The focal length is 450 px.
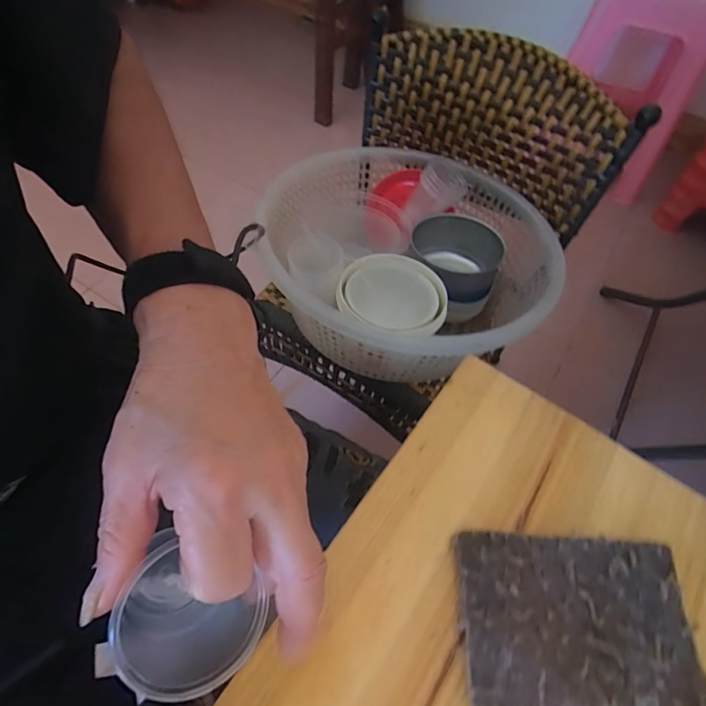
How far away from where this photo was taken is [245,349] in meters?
0.219

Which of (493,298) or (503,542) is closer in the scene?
(503,542)

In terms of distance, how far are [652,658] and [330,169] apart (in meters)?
0.601

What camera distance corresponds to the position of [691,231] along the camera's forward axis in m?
1.280

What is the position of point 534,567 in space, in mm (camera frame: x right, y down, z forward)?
(103, 122, 253)

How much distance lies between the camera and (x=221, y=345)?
0.686 feet

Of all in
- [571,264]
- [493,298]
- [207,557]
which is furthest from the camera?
[571,264]

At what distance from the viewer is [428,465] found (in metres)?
0.294

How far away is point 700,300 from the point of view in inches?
37.99

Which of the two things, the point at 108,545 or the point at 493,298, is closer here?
the point at 108,545

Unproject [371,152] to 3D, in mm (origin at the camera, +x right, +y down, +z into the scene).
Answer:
(27, -295, 657)

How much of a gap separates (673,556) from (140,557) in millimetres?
298

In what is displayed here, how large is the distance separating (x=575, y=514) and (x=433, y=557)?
0.096 metres

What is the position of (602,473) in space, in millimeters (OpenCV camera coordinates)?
(166, 80, 297)

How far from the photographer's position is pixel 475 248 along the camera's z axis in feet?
2.078

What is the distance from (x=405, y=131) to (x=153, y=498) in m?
0.624

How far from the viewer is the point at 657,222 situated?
1335mm

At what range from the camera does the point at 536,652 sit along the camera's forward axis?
22.9 cm

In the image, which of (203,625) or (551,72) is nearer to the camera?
(203,625)

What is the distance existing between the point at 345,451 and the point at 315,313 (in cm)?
13.5

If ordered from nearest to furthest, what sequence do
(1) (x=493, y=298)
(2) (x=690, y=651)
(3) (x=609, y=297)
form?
(2) (x=690, y=651)
(1) (x=493, y=298)
(3) (x=609, y=297)

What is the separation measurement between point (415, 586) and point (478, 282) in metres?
0.395

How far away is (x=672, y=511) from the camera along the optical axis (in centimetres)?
28.5
